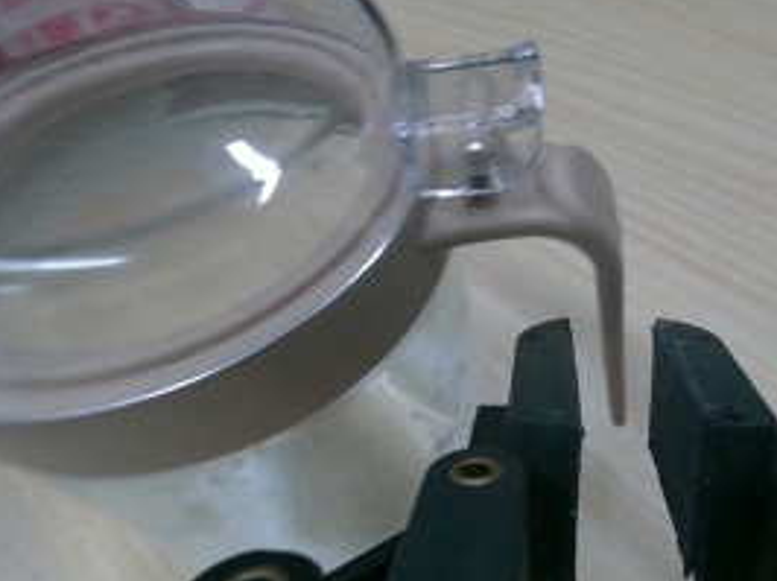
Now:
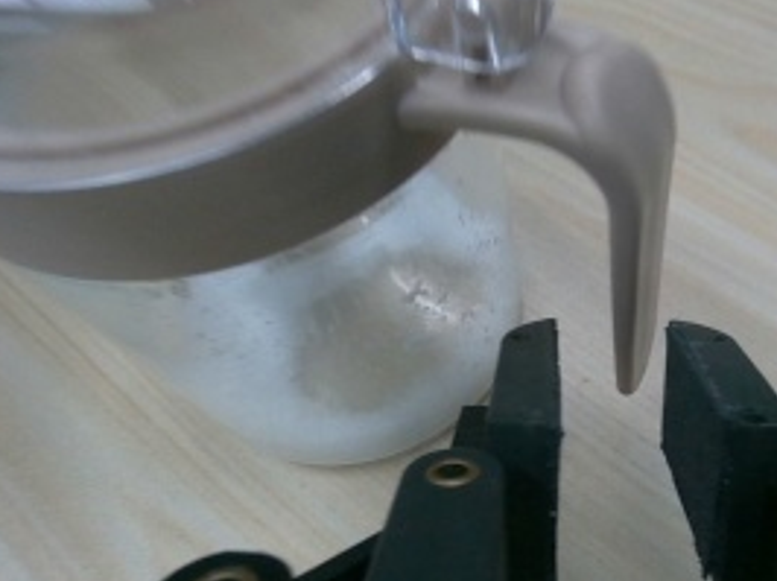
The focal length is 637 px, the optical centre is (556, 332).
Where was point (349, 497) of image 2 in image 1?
out of view
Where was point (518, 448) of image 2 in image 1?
on the gripper
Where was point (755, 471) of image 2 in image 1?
on the gripper
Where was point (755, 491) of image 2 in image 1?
on the gripper
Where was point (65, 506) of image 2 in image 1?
out of view
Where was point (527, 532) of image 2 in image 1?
on the gripper
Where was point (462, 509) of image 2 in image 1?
on the gripper
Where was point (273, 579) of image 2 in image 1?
on the gripper
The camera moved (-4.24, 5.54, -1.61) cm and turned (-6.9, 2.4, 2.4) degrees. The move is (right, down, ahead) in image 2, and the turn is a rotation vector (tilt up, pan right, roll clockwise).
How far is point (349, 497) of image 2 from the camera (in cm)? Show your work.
Same point in image 1: out of view, so can't triangulate
Depth by eye ≈ 13.8 cm
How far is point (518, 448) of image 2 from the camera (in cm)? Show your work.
Same point in image 1: it moves with the camera, so can't triangulate
Depth by eye ≈ 7.2 cm
